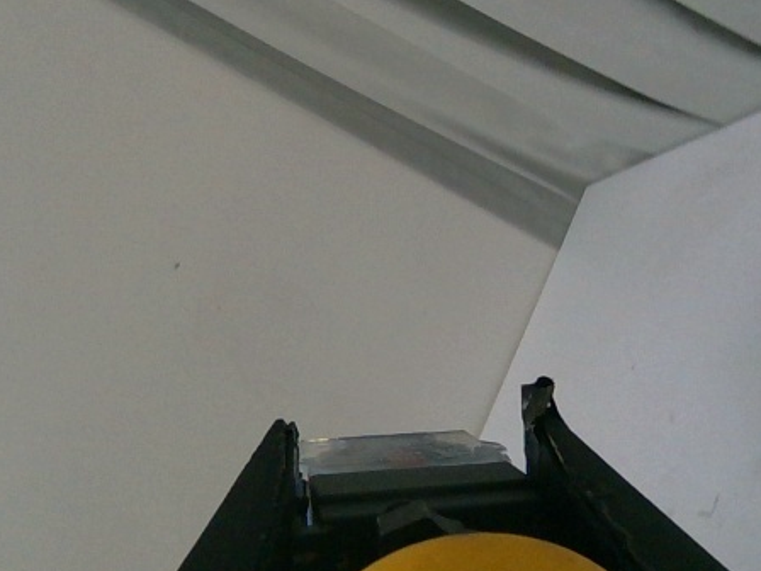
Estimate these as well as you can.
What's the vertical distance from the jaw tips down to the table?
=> I'd estimate 316 mm.
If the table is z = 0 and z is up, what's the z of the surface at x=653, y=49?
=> Its height is 128 mm.
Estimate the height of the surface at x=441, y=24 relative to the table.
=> It's 284 mm up.
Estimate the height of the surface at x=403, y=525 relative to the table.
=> Its height is 315 mm.
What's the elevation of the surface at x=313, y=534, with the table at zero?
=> Its height is 324 mm.
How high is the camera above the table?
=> It's 345 mm up.
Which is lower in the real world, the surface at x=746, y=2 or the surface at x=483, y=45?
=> The surface at x=746, y=2 is lower.
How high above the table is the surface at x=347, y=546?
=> Its height is 319 mm.
